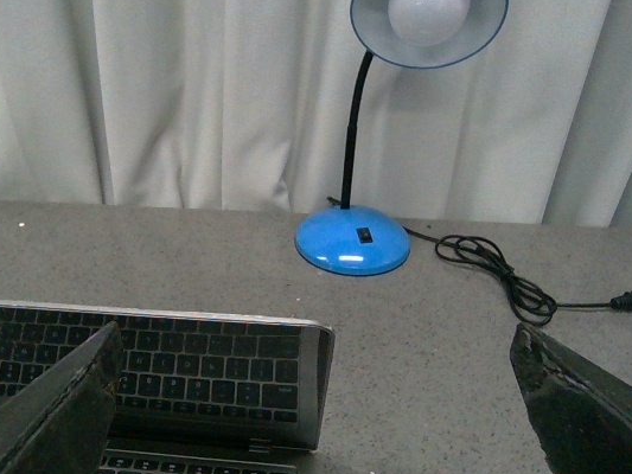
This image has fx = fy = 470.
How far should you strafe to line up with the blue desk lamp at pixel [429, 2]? right: 0.111 m
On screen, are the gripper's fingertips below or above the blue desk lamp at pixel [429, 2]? below
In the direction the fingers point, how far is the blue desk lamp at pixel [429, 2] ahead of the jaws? 0.312 m
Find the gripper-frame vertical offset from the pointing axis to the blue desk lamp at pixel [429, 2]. up: 0.041 m
